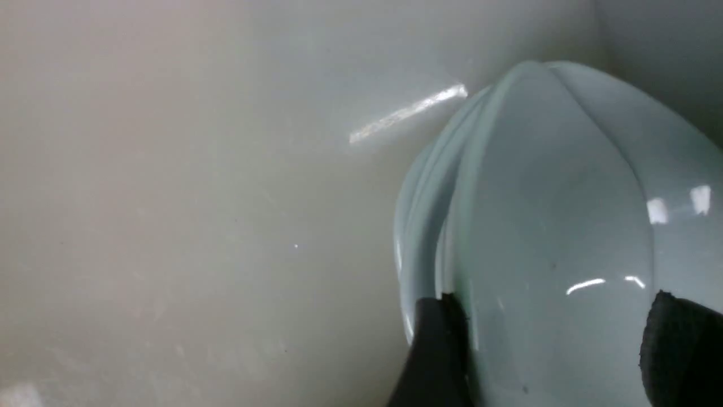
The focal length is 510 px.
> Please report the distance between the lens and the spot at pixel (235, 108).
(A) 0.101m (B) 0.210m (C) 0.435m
(B)
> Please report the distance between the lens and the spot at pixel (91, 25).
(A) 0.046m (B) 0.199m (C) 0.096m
(B)
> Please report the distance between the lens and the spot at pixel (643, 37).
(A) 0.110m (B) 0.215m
(B)
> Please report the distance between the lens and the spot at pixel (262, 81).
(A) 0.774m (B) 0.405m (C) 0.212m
(C)
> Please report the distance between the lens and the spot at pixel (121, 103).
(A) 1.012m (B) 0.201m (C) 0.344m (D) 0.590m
(B)
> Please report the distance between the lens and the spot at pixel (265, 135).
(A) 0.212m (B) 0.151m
(A)
